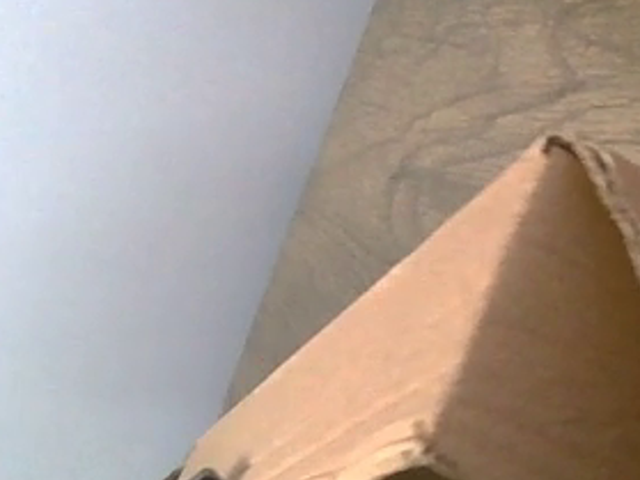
[INFO] the point at <97, 74> z distance from camera: 28.4 inches
[INFO] the point at <72, 295> z-depth: 29.3 inches
[INFO] the point at <459, 297> distance from viewpoint: 4.2 inches
[INFO] the point at <313, 370> depth (from camera): 6.5 inches
[INFO] distance camera to the point at <154, 184>: 29.2 inches
[INFO] camera-to-point at <145, 42> distance: 28.5 inches
[INFO] distance from camera to the point at <120, 283>: 29.5 inches
